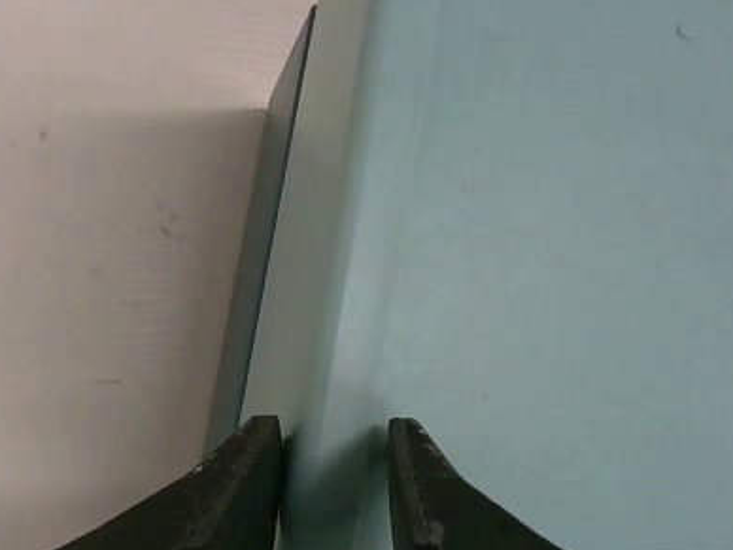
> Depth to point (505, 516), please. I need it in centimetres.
9.1
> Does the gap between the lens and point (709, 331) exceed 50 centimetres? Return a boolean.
False
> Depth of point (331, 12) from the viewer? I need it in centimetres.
20.8
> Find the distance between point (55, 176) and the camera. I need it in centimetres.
30.4
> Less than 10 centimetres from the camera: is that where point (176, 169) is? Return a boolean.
False
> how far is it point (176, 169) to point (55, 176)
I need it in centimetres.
4.8
